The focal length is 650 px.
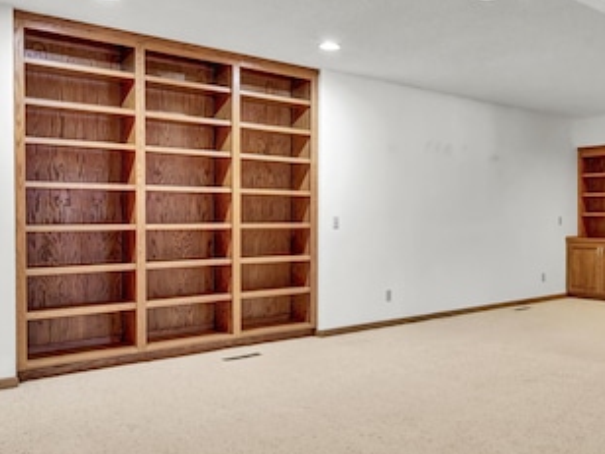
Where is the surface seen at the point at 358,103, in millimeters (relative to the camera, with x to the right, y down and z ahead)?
(578, -1244, 6517)

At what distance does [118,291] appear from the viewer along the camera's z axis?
218 inches

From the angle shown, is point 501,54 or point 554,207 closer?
point 501,54

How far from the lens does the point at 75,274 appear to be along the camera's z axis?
5.34 metres

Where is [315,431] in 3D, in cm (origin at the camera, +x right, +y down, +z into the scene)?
(8, 108, 346)

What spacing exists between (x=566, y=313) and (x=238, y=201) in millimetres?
4118

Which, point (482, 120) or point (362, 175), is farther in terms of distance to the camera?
point (482, 120)

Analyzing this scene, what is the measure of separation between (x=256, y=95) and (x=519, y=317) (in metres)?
3.77

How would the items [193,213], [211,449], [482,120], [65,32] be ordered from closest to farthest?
1. [211,449]
2. [65,32]
3. [193,213]
4. [482,120]

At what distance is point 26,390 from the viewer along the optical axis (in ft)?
14.9

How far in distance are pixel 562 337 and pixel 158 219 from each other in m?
3.82

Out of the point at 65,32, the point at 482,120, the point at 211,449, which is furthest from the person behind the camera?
the point at 482,120

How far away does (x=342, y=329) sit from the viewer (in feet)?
20.9

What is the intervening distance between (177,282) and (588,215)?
241 inches

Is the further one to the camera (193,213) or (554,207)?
(554,207)

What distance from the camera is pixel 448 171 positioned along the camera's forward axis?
24.0ft

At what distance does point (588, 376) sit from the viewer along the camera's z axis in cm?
438

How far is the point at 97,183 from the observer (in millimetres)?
5285

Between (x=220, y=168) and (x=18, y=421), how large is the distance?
282 cm

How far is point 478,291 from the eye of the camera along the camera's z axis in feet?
24.9

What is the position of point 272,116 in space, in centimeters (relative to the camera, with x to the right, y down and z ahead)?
(-28, -107, 638)

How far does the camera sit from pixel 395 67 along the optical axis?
6.07 meters

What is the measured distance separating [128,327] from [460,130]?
4.26m
